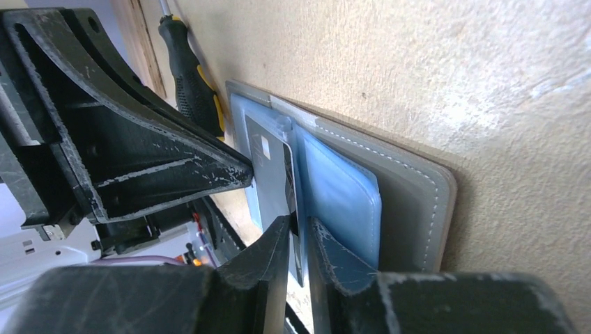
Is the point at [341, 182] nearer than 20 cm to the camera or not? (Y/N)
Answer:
Y
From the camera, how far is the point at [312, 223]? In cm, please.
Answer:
12.5
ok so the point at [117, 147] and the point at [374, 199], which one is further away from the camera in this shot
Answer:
point at [117, 147]
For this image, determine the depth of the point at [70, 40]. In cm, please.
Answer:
12.8
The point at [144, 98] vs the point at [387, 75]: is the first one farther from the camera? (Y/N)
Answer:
Y
